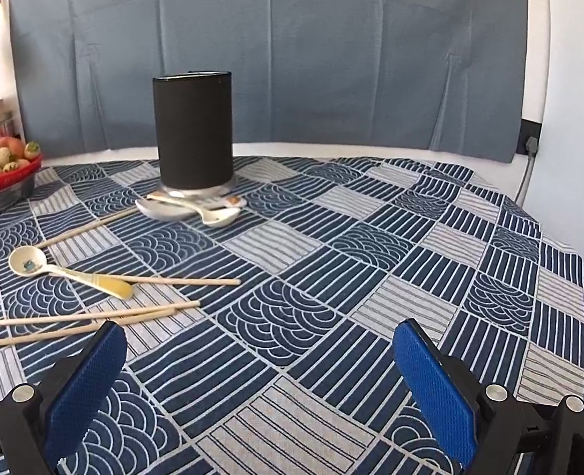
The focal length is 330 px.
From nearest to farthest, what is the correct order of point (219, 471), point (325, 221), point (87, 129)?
1. point (219, 471)
2. point (325, 221)
3. point (87, 129)

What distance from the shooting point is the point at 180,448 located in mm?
147

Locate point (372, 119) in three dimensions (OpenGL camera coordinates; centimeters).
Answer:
(16.3, 23.0, -61.2)

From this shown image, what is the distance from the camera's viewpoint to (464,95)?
0.59 metres

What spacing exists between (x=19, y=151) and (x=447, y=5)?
0.83 meters

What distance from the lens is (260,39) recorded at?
516 millimetres

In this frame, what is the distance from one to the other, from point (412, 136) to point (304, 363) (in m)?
0.57

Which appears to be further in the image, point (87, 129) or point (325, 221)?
point (87, 129)

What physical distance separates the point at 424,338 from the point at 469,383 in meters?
0.03

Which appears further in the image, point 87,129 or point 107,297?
point 87,129

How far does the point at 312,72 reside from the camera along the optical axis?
0.56 metres

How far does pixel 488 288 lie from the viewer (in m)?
0.28

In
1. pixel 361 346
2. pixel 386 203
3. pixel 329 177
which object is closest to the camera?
pixel 361 346

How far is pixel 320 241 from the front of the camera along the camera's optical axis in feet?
1.12

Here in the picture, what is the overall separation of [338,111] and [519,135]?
0.47m

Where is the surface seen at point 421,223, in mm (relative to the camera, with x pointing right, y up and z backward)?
(162, 17, -390)

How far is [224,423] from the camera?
167 millimetres

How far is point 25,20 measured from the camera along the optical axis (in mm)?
413

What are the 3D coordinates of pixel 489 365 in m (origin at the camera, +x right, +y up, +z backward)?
(0.153, -0.096, -0.205)

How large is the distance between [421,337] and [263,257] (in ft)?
0.73

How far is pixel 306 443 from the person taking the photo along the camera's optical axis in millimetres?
160

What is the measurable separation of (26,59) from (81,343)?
0.68m

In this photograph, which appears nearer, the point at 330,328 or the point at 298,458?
the point at 298,458
